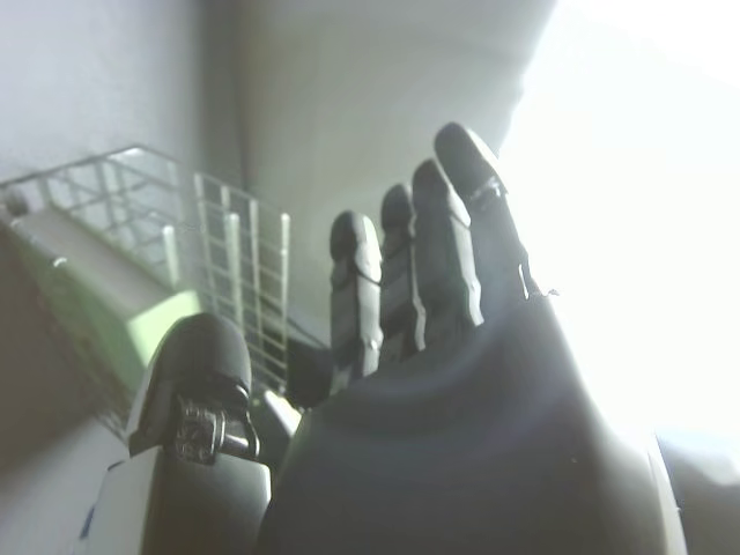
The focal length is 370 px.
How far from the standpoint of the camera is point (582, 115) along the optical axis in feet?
1.118

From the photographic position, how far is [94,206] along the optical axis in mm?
296

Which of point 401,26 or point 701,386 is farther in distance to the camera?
point 701,386

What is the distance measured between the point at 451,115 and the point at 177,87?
0.821ft

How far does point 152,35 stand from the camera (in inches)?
11.25

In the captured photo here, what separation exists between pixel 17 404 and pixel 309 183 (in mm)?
344

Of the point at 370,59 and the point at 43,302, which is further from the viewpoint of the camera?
the point at 370,59

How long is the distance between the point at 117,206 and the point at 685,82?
1.590ft

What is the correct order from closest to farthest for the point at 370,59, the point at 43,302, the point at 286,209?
the point at 43,302, the point at 370,59, the point at 286,209

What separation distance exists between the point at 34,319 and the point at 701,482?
0.883 meters

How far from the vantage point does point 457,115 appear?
36.9cm

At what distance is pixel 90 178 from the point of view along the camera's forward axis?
0.287 metres

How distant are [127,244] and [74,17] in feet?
0.569

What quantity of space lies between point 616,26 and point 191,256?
453 mm

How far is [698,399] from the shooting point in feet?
1.683

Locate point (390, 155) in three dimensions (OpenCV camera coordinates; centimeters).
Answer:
(-0.1, -14.5, 41.0)

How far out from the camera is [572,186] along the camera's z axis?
381 millimetres

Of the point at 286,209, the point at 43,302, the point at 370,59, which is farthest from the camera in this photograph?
the point at 286,209

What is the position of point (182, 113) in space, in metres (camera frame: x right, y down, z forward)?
(-0.191, -0.159, 0.340)

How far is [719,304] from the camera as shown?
421mm

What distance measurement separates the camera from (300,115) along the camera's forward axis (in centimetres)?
40.8

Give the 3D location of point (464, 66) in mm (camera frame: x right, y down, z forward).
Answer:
(67, -203, 344)
